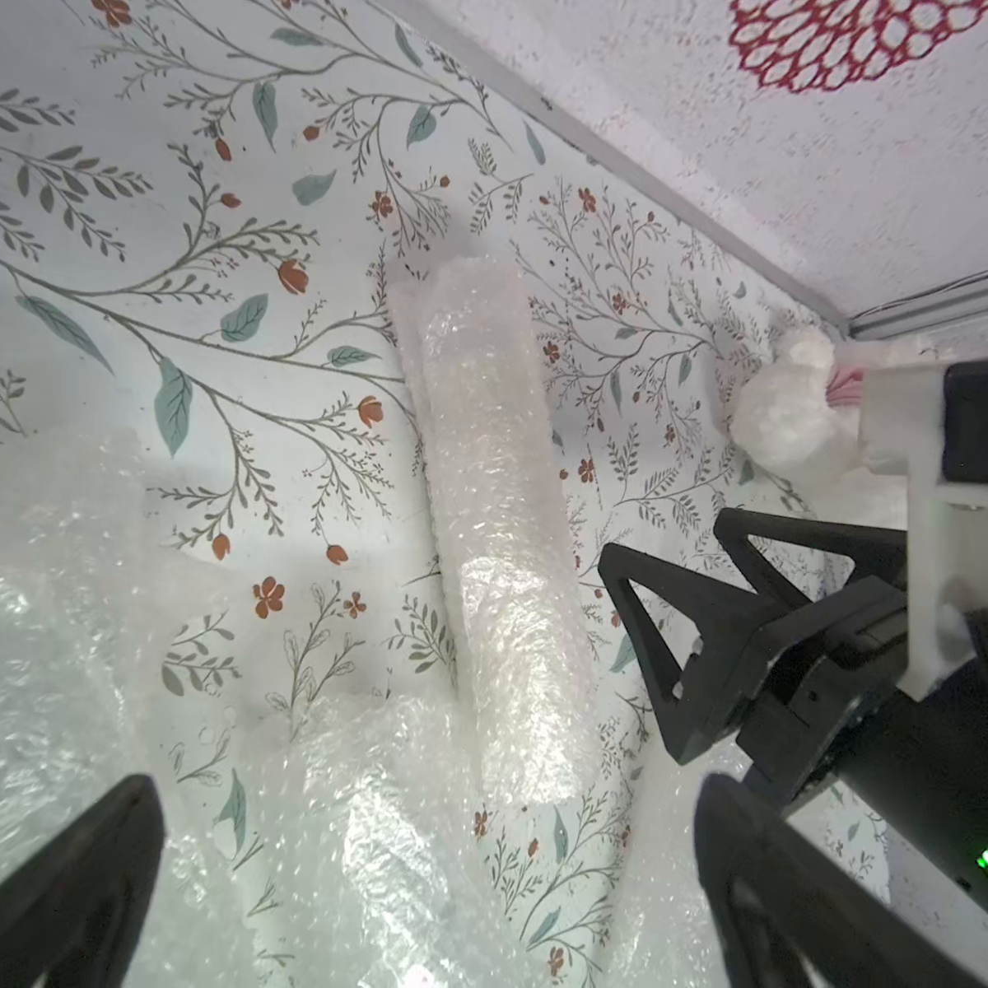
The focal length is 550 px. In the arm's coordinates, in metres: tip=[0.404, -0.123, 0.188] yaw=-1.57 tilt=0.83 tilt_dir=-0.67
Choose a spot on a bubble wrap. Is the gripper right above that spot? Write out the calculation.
Bubble wrap: pixel (460, 317)
Going straight down, the gripper lands at: (209, 667)
Gap right in the picture: about 0.117 m
Gap up in the picture: about 0.169 m
Picture right, in the arm's axes = (cos(yaw), sin(yaw)) = (cos(-1.57), sin(-1.57)) = (0.001, -1.000)
Picture up, in the arm's axes = (-sin(yaw), cos(yaw)) = (1.000, 0.001)
Move = gap right * picture right + gap up * picture up = 0.117 * (0.001, -1.000) + 0.169 * (1.000, 0.001) = (0.169, -0.117) m
Goal = tip + move = (0.404, -0.123) + (0.169, -0.117) = (0.573, -0.240) m
Distance to move = sqrt(0.169^2 + (-0.117)^2) = 0.206 m
Lined up (within 0.02 m)? 0.206 >= 0.02, so no
